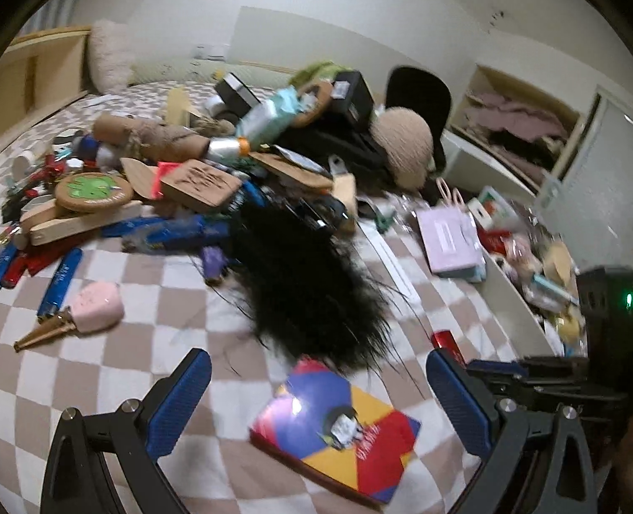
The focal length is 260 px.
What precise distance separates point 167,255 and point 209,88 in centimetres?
87.3

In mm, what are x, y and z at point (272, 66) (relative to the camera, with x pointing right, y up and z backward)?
(-202, 893, -948)

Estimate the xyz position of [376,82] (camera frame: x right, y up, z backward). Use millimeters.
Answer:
(320, 951, -1131)

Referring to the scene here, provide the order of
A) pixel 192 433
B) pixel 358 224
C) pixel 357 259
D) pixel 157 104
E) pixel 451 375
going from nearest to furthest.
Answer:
pixel 451 375 → pixel 192 433 → pixel 357 259 → pixel 358 224 → pixel 157 104

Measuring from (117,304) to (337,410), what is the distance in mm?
162

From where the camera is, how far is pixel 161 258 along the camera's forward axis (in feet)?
0.653

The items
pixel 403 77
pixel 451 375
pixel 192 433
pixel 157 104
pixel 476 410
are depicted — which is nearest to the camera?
pixel 476 410

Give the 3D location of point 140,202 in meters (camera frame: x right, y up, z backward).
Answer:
(-0.190, 0.063, -0.227)

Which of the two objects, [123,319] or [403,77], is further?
[403,77]

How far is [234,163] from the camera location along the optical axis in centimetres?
33.0

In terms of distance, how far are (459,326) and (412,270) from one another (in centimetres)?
8.4

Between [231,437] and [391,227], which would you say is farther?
[391,227]

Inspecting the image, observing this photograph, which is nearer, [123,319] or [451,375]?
[451,375]

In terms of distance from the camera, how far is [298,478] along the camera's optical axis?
10.0 centimetres

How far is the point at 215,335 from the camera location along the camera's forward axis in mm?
161

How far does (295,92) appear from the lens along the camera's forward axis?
0.374 m

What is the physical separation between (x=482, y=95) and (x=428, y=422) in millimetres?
1806

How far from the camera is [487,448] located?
47 mm

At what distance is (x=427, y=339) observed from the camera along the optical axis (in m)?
0.205

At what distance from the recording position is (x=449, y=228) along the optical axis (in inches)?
11.92

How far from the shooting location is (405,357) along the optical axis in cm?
18.5

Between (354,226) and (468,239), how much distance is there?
14.8 cm

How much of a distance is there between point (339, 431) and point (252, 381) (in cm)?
6.1
